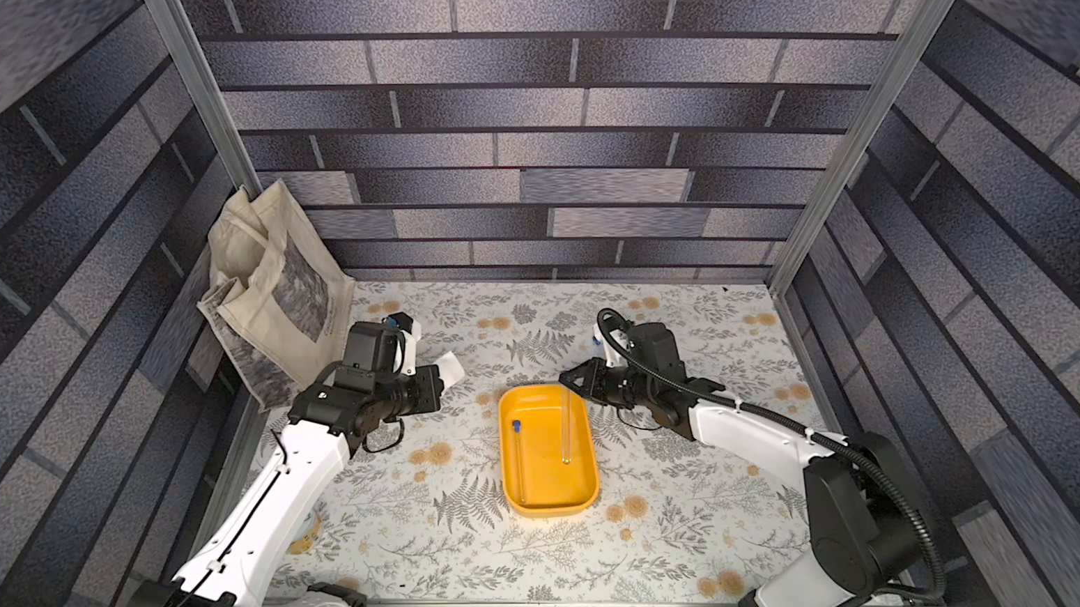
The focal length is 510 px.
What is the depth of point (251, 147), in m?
0.99
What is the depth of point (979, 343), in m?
0.73
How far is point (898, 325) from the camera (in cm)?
88.2
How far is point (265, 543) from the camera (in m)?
0.44
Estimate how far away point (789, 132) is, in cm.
98.3
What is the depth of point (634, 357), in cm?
73.5
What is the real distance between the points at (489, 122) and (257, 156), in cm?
47.0
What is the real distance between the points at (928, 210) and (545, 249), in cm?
71.1
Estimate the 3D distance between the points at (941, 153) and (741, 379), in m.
0.51
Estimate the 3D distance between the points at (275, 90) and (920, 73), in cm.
110.8
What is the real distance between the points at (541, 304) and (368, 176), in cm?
47.4
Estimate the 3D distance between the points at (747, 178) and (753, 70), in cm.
22.6
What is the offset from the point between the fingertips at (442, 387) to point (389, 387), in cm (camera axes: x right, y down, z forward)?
-4.9, -1.7, -15.4
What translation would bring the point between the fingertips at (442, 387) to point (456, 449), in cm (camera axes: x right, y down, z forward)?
0.5, 13.5, 15.0
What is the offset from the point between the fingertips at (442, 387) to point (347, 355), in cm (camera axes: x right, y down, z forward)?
-8.7, -6.1, -20.7
